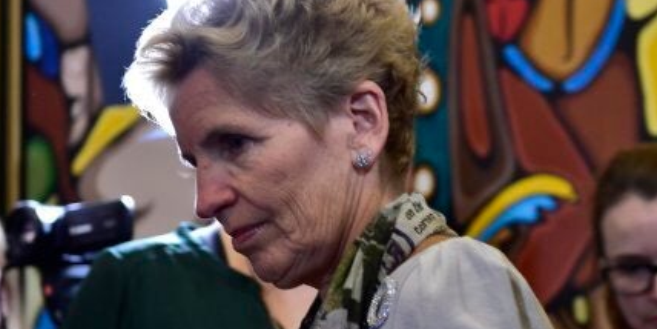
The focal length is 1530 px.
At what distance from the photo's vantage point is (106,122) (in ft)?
12.3

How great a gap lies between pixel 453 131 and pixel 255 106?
2.41 metres

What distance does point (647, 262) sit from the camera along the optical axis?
96.4 inches

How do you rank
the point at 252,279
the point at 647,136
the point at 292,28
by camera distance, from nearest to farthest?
the point at 292,28
the point at 252,279
the point at 647,136

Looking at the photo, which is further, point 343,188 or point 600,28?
point 600,28

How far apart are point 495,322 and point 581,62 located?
8.55 feet

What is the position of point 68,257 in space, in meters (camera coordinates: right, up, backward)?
(-0.41, -0.15, -2.45)

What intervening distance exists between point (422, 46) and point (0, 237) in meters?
1.25

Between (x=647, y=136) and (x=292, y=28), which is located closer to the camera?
(x=292, y=28)

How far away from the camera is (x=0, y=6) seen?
149 inches

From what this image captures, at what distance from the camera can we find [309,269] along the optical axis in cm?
142

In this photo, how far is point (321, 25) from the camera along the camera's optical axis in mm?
1379

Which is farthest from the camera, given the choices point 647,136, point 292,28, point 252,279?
point 647,136

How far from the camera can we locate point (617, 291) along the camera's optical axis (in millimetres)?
2461

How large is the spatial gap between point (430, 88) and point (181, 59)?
2384 millimetres

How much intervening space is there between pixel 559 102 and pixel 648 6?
33 centimetres

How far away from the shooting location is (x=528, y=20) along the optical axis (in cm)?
380

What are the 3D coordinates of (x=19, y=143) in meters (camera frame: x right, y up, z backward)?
(-0.74, 0.05, -3.71)

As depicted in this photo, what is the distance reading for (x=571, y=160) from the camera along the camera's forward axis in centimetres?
371

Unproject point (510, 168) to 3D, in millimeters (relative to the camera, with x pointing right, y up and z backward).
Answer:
(445, -9, -3739)

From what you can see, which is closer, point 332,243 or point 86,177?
point 332,243

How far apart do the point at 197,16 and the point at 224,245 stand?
666mm

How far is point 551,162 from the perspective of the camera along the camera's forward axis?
146 inches
